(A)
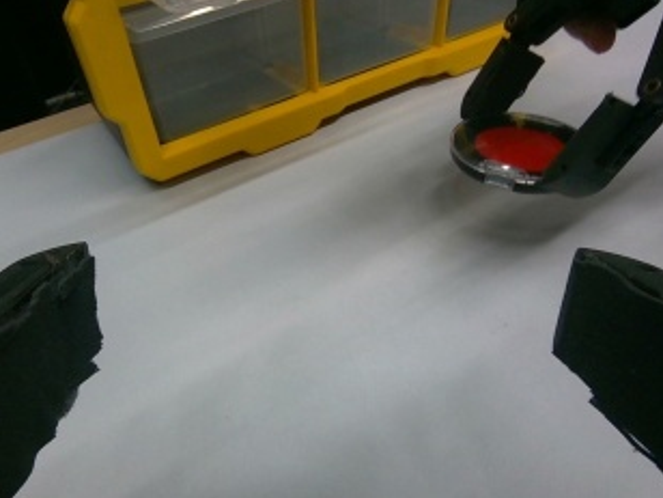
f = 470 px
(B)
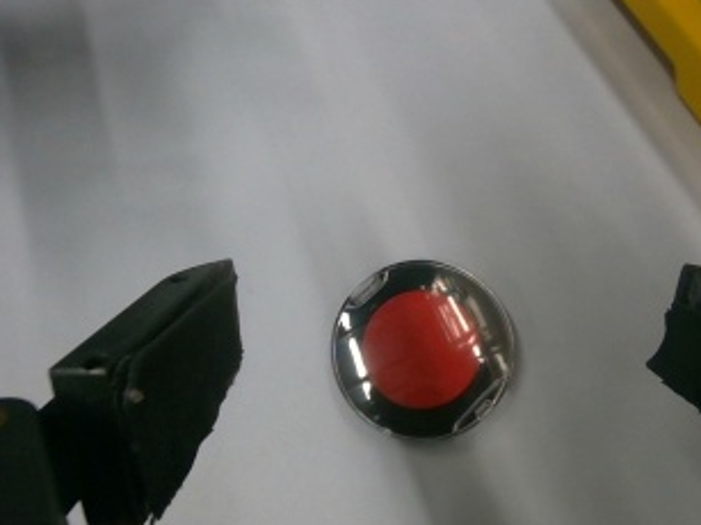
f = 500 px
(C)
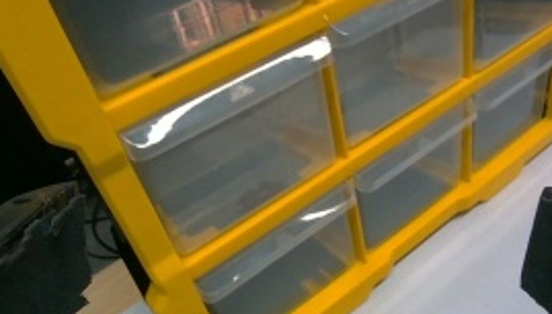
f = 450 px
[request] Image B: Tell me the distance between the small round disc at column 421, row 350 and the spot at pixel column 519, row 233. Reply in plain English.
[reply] Best guess: 60 millimetres.
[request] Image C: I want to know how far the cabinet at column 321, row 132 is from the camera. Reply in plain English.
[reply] The cabinet at column 321, row 132 sits about 265 millimetres away.
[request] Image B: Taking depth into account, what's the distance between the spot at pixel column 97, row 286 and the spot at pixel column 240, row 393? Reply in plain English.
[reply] 74 millimetres
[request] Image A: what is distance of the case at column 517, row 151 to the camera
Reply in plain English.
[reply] Around 221 millimetres.
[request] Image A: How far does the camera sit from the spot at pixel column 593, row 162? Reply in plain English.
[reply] Looks like 189 millimetres.
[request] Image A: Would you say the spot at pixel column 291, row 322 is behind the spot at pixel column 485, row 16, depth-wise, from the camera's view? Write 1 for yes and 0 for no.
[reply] 0
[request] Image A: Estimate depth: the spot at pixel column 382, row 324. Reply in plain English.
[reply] That's 212 millimetres.
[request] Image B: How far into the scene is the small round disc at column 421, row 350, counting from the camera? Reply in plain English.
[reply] About 165 millimetres.
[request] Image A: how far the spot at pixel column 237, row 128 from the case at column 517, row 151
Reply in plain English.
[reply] About 169 millimetres apart.
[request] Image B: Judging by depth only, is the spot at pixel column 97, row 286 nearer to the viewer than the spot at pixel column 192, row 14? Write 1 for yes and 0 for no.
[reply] 1
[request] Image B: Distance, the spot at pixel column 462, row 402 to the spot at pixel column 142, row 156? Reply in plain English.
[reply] It comes to 168 millimetres.
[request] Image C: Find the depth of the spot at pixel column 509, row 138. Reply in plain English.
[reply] I'd say 400 millimetres.
